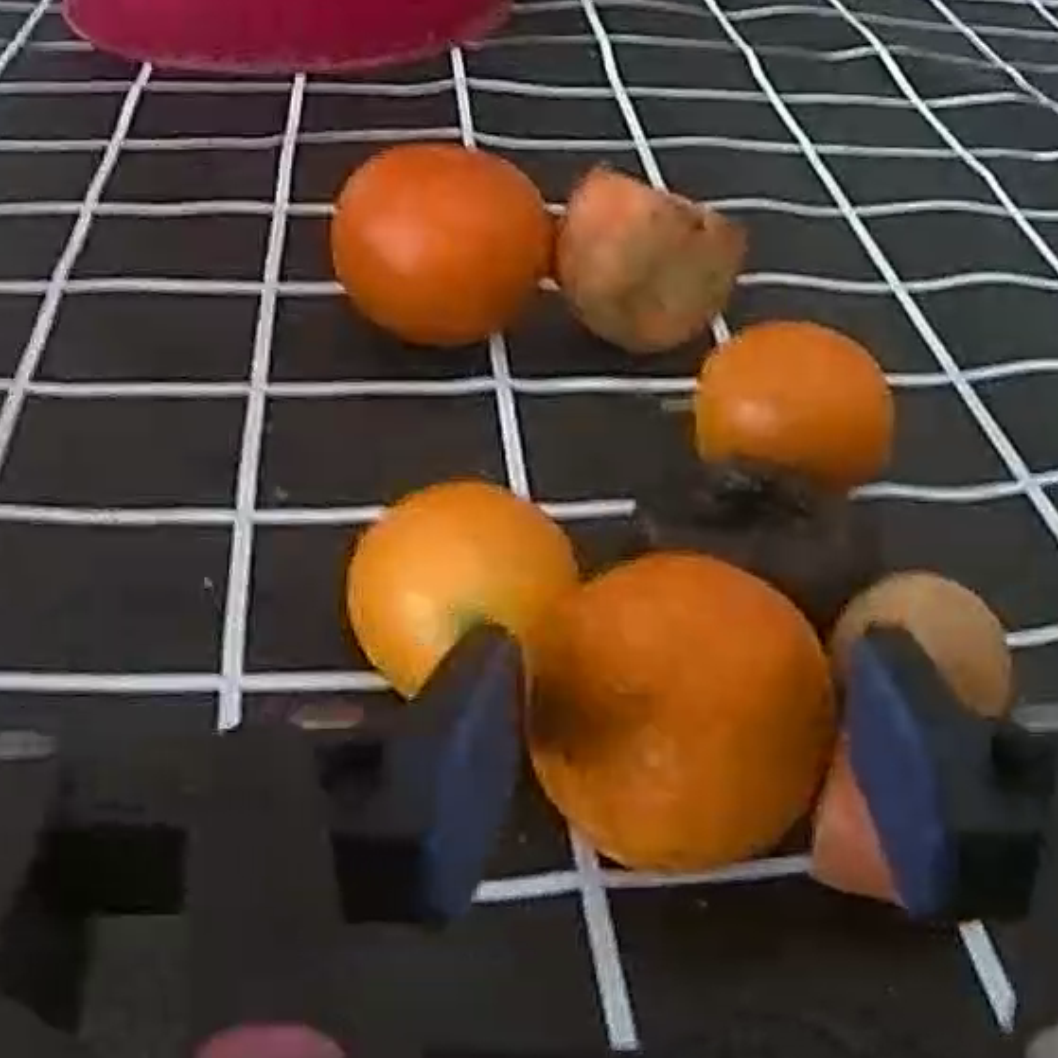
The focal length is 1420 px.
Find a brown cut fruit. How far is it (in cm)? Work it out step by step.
Position in the image: (648, 265)
Edge pixels: (559, 231), (723, 304)
Apparent size = sqrt((723 - 559)**2 + (304 - 231)**2) = 180 px
Real size ~ 3.5 cm
Depth = focal length * real size / apparent size = 1420 * 3.5 / 180 = 27.6 cm
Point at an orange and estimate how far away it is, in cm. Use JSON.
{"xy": [680, 684], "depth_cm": 13.8}
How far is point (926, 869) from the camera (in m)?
0.098
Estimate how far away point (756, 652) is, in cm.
14.1
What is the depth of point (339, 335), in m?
0.272
